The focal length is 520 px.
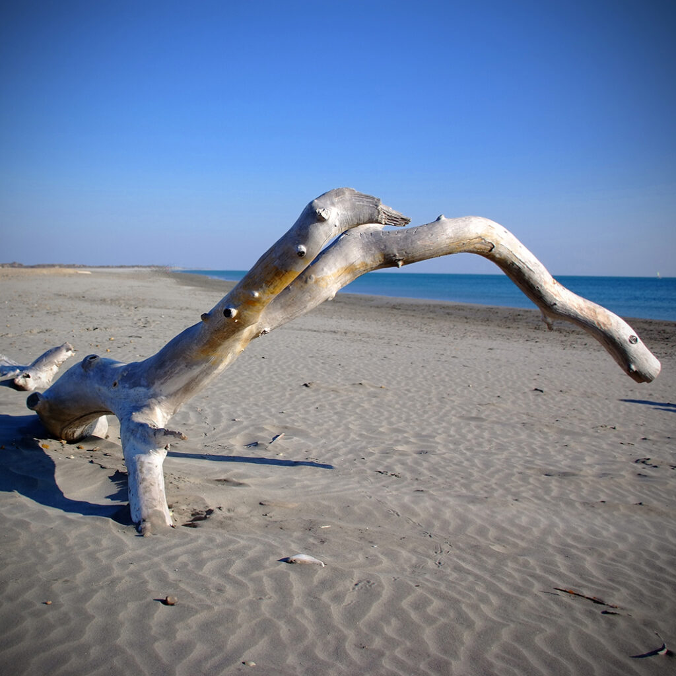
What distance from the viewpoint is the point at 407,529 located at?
4.05 meters

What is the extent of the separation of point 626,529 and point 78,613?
13.8 ft

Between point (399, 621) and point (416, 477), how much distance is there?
98.1 inches

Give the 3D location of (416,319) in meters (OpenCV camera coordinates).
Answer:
(3.49, -0.84, 23.12)

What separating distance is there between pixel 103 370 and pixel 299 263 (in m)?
2.18

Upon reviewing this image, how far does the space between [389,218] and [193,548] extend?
2.60 metres

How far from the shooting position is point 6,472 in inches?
167

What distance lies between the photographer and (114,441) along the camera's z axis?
552 centimetres

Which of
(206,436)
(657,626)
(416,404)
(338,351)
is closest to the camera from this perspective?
(657,626)

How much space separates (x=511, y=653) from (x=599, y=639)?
1.90 ft

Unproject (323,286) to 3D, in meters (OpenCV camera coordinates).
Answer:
(-0.12, -0.40, 4.02)

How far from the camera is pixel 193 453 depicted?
17.9 feet

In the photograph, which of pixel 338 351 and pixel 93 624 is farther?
pixel 338 351

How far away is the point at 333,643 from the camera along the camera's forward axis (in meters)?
2.58

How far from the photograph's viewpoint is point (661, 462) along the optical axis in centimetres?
614

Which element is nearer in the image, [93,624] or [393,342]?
[93,624]

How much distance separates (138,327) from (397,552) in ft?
39.1

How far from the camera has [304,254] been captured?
3371 mm

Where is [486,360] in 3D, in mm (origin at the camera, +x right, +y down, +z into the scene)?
(3592, 534, 12508)

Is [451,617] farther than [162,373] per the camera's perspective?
No

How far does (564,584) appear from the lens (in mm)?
3436

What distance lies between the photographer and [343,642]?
2590 millimetres

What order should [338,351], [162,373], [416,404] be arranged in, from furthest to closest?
1. [338,351]
2. [416,404]
3. [162,373]
